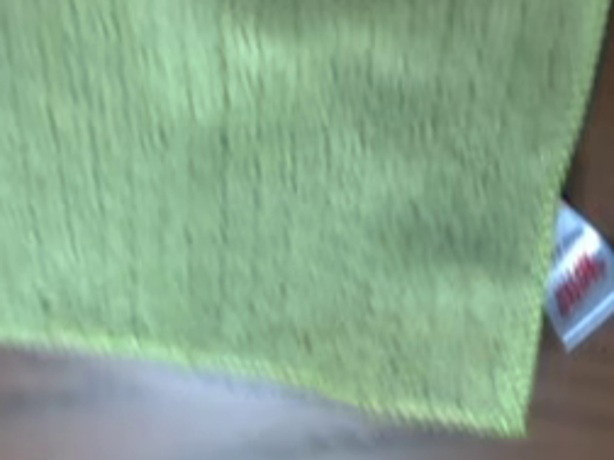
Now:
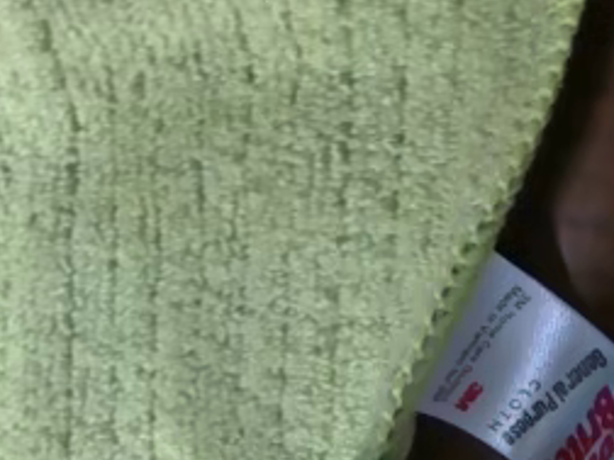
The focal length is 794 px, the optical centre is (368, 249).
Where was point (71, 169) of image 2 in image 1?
[223, 132]
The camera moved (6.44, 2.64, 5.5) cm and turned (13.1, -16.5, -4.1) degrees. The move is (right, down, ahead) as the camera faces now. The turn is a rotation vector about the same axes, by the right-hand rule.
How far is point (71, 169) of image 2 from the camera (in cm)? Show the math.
Same point in image 1: (223, 132)
Lens distortion: small
Without the rotation = (223, 132) rotated by (-13.1, 16.5, 4.1) degrees = (457, 314)
Parallax in x = 457 - 71 = 386 px
Pixels from centre = 457 - 368 = 89 px
Depth = (focal length * move right - pixels from centre * move ahead) / parallax = (794 * 6.44 - 89 * 5.5) / 386 = (5113.36 - 489.5) / 386 = 4623.86 / 386 = 12.0 cm
